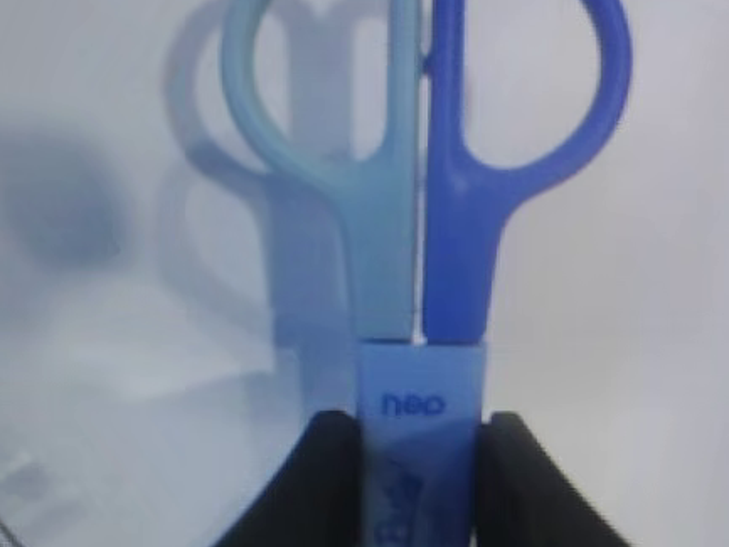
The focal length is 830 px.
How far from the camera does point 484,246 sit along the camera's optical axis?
11.0cm

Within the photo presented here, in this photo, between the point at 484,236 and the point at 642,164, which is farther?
the point at 642,164

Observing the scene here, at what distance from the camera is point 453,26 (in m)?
0.105

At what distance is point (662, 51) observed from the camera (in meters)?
0.145

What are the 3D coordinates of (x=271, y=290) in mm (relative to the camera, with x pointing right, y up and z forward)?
(-16, -3, 147)

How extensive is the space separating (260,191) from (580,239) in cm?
5.8

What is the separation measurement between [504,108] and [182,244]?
6.1 centimetres

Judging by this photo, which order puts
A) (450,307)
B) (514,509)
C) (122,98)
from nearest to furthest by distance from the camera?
(514,509), (450,307), (122,98)

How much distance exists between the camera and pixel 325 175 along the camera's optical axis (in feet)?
0.358

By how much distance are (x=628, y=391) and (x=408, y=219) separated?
7.1 cm

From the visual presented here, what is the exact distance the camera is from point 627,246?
0.151m

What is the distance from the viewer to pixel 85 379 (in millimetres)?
146

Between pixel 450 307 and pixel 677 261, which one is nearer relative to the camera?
pixel 450 307

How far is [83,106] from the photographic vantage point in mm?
139

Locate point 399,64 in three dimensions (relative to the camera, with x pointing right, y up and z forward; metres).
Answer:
(0.005, 0.027, 0.106)

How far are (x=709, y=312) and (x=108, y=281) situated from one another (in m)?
0.110

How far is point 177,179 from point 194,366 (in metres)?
0.033

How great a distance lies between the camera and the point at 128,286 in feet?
0.473

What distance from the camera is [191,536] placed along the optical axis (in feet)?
0.502

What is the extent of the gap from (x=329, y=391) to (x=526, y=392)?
37 millimetres

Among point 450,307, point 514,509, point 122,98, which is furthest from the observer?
point 122,98

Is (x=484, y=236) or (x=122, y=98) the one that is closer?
(x=484, y=236)

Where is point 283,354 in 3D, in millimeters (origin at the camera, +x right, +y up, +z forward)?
(-14, -14, 149)
